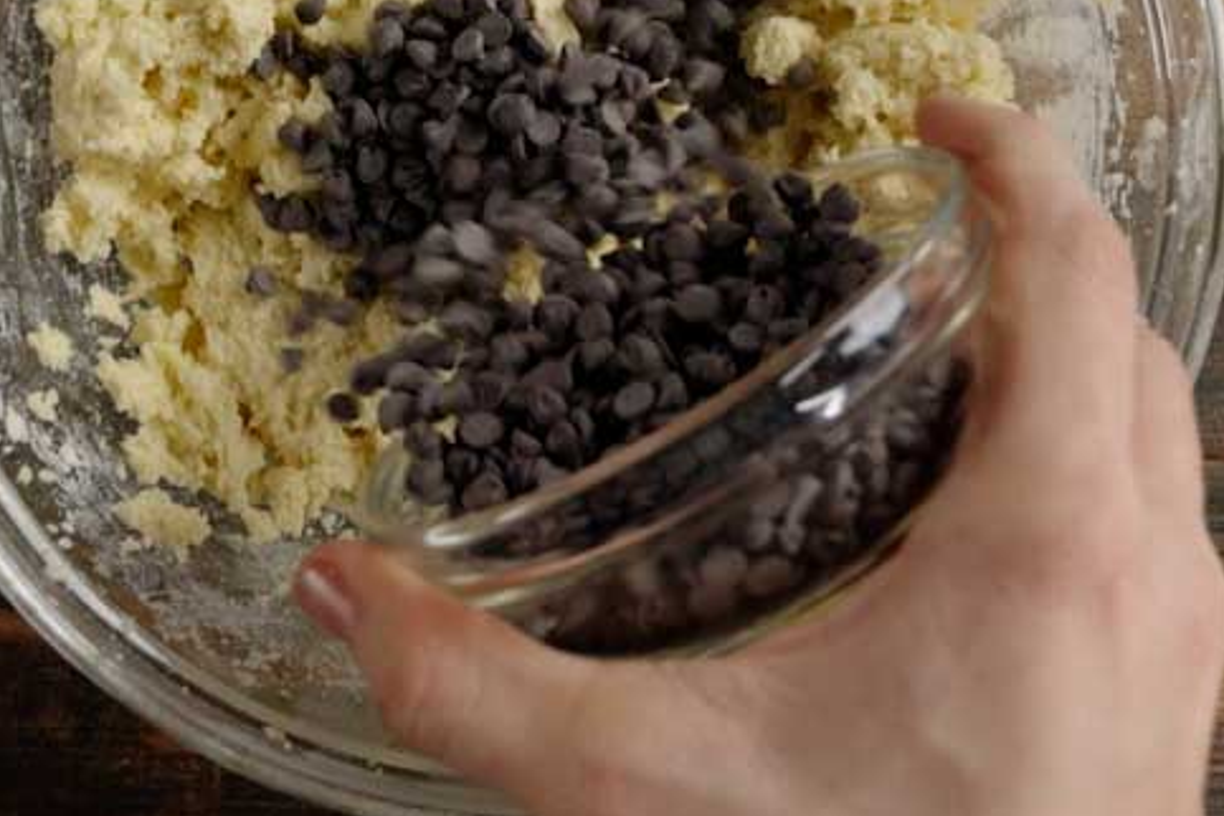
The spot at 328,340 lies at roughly 60.7 cm from the camera.
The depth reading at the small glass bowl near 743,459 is 50.3 cm.
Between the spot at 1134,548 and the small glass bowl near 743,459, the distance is 6.1 cm.
